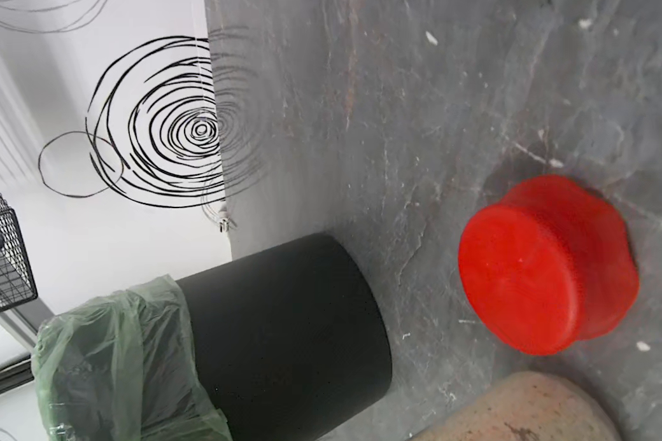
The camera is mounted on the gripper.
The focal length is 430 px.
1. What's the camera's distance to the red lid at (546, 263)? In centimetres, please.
16.3 centimetres
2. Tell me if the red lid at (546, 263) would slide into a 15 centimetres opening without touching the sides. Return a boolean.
true
